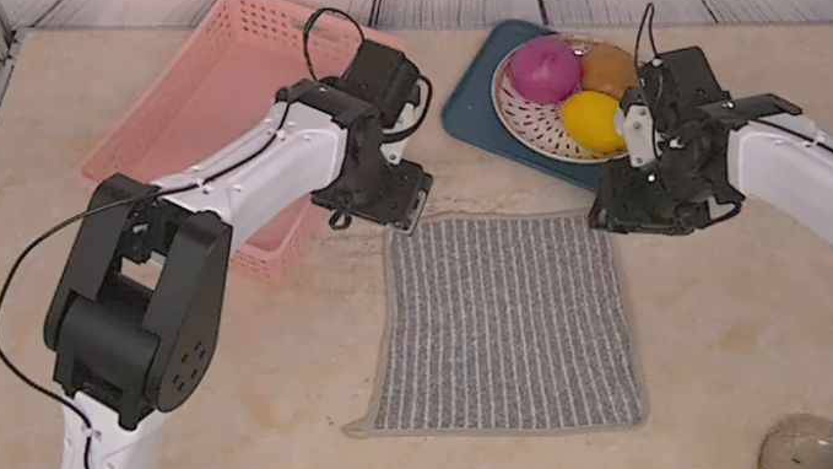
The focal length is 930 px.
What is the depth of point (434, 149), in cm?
111.3
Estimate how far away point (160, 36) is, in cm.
125.0
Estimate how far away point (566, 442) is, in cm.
88.4
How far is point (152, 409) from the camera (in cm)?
56.2
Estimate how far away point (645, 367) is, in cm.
93.5
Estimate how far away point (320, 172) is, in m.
0.714
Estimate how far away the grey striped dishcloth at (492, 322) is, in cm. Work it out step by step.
Endpoints: (488, 213), (496, 432)
Actual size: about 23.8 cm
Size in pixels = sqrt((496 - 488)^2 + (432 - 213)^2) = 219 px
Distance from the camera = focal length * actual size / size in pixels = 930 * 23.8 / 219 = 101.1 cm
